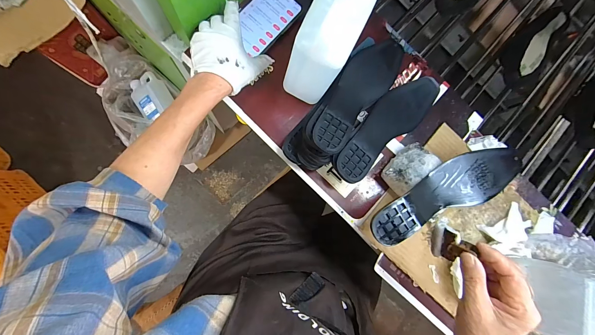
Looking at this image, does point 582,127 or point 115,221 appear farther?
point 582,127

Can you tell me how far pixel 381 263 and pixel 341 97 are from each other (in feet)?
0.939

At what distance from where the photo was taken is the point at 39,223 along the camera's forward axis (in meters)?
0.274

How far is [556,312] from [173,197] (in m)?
1.207

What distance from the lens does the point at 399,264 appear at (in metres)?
0.453

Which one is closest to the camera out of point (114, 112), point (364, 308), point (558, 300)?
point (558, 300)

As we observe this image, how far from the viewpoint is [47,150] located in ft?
3.623

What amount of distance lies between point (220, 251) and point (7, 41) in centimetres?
87.5

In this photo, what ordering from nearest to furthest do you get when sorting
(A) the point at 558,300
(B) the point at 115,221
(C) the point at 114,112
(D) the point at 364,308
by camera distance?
1. (B) the point at 115,221
2. (A) the point at 558,300
3. (D) the point at 364,308
4. (C) the point at 114,112

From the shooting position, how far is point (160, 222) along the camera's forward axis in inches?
12.83

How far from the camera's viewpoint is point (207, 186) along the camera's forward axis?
118.4 cm

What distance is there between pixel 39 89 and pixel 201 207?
0.745 m

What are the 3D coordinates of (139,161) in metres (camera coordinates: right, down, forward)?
(-0.185, -0.007, 0.312)

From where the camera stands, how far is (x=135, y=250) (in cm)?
23.9

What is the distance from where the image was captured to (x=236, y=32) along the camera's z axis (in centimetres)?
39.1

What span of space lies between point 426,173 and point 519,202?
0.245 meters

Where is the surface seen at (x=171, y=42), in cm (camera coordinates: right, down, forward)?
(-22.2, -22.0, 46.8)

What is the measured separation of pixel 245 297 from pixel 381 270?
28.0 centimetres

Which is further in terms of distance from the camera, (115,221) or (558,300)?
(558,300)

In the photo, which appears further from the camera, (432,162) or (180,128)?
(432,162)

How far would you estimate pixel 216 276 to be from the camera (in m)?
0.440

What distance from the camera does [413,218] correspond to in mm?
390

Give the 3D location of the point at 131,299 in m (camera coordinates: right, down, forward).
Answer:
(-0.170, 0.135, 0.272)
